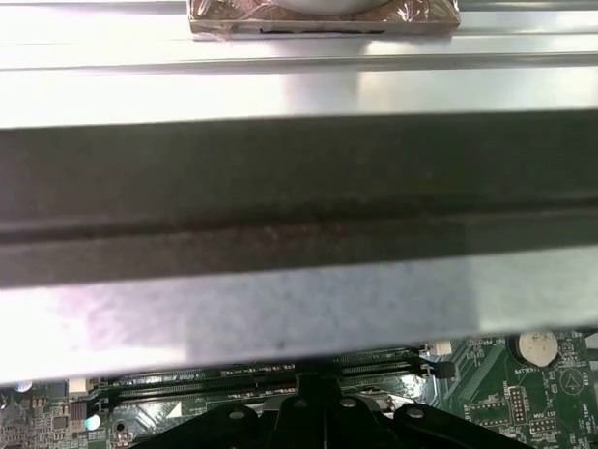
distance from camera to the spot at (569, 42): 0.250 metres
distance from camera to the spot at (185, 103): 0.216 metres
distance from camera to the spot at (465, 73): 0.238 metres
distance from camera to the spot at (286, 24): 0.221 metres
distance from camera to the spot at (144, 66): 0.216 metres
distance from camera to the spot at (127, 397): 0.163 metres
